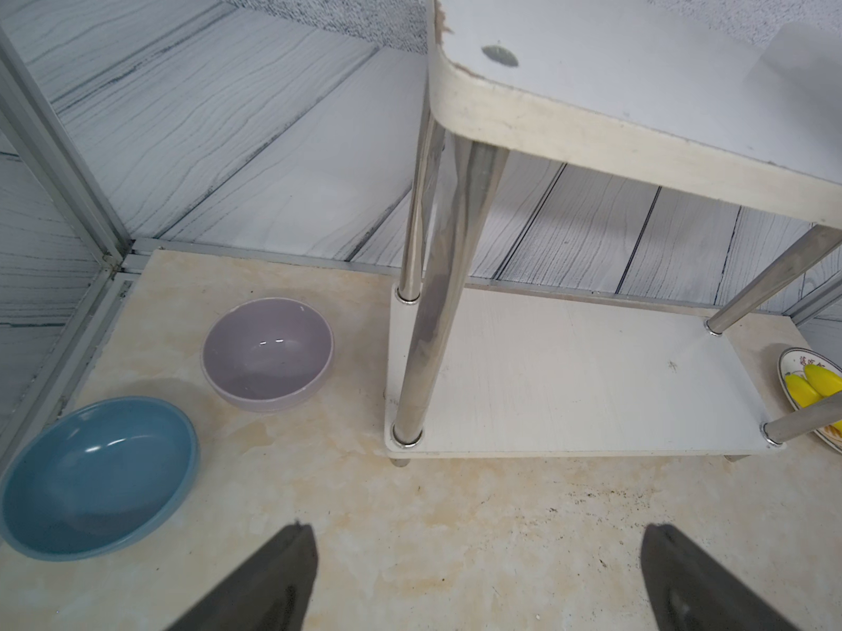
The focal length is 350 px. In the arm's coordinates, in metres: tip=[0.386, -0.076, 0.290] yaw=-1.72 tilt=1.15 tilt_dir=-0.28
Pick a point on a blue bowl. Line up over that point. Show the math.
Blue bowl: at (99, 478)
Where the gripper would land: (383, 599)
Offset right in the image ≈ -0.244 m
Offset up in the image ≈ 0.075 m
Image right, in the arm's axes = (cos(yaw), sin(yaw)) = (cos(-1.72), sin(-1.72)) = (-0.149, -0.989)
Image up, in the arm's axes = (-sin(yaw), cos(yaw)) = (0.989, -0.149)
Move = offset right * image right + offset up * image up = -0.244 * (-0.149, -0.989) + 0.075 * (0.989, -0.149) = (0.111, 0.230) m
Target = tip + move = (0.386, -0.076) + (0.111, 0.230) = (0.497, 0.154) m
Length of the move = sqrt(0.111^2 + 0.230^2) = 0.255 m
Lined up already (within 0.02 m)? 0.255 >= 0.02, so no
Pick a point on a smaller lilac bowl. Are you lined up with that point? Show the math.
Smaller lilac bowl: at (268, 347)
Where the gripper would land: (383, 599)
Offset right in the image ≈ -0.152 m
Offset up in the image ≈ 0.203 m
Image right, in the arm's axes = (cos(yaw), sin(yaw)) = (cos(-1.72), sin(-1.72)) = (-0.149, -0.989)
Image up, in the arm's axes = (-sin(yaw), cos(yaw)) = (0.989, -0.149)
Move = offset right * image right + offset up * image up = -0.152 * (-0.149, -0.989) + 0.203 * (0.989, -0.149) = (0.223, 0.120) m
Target = tip + move = (0.386, -0.076) + (0.223, 0.120) = (0.609, 0.044) m
Length of the move = sqrt(0.223^2 + 0.120^2) = 0.253 m
Lined up (within 0.02 m)? 0.253 >= 0.02, so no
